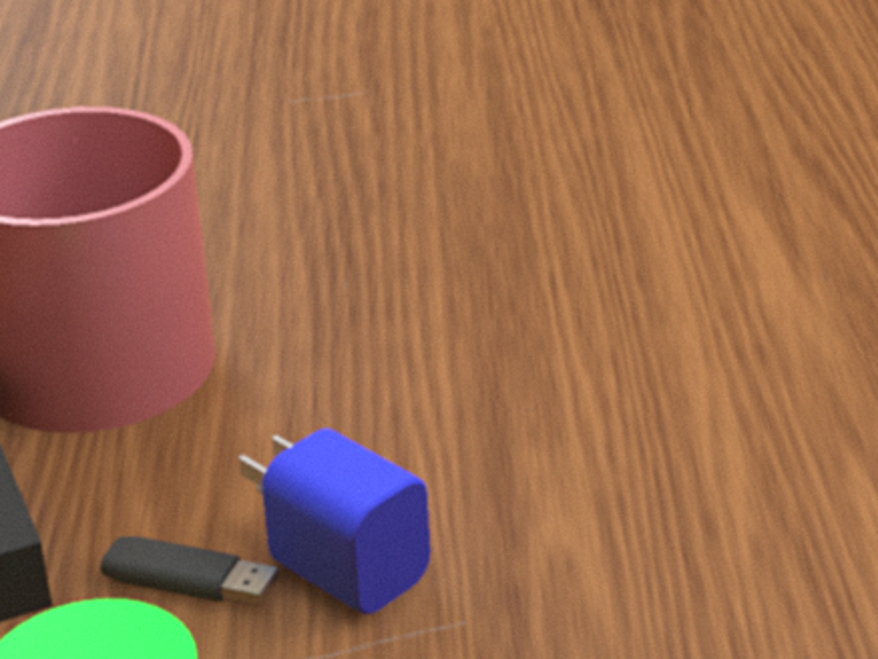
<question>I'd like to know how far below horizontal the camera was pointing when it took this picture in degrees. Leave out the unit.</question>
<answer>33</answer>
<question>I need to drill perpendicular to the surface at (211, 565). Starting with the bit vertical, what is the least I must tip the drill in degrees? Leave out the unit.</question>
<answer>1</answer>
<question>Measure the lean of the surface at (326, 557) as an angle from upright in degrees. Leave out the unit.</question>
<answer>0</answer>
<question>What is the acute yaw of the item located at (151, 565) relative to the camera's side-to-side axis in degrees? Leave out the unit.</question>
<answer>20</answer>
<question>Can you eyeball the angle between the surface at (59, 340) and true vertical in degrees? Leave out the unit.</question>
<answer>0</answer>
